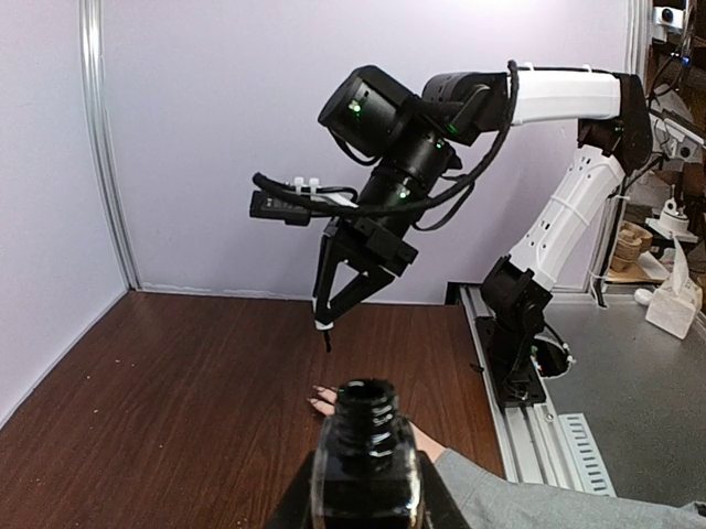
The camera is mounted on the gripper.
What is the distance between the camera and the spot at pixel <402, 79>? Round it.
55cm
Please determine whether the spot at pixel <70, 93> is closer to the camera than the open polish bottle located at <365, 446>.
No
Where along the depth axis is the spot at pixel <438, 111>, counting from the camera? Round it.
30cm
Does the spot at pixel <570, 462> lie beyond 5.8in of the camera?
Yes
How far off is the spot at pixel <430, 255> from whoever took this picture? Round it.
70cm
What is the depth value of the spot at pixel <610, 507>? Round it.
24cm
